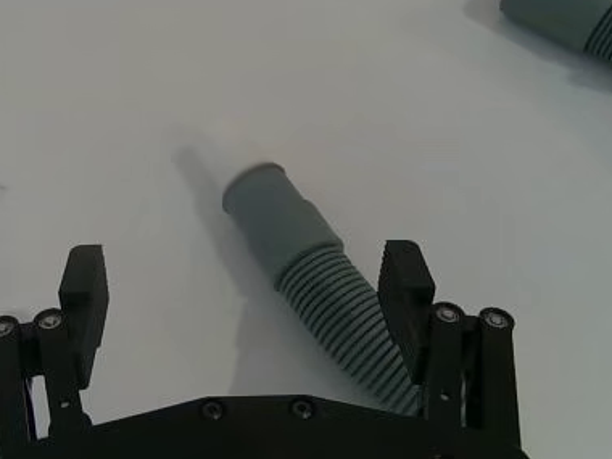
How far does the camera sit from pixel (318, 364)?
Its depth is about 21.9 centimeters.

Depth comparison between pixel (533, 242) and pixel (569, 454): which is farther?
Pixel (533, 242) sits farther back.

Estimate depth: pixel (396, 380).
The depth is 19.7 centimeters.

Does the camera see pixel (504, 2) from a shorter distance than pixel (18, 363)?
No

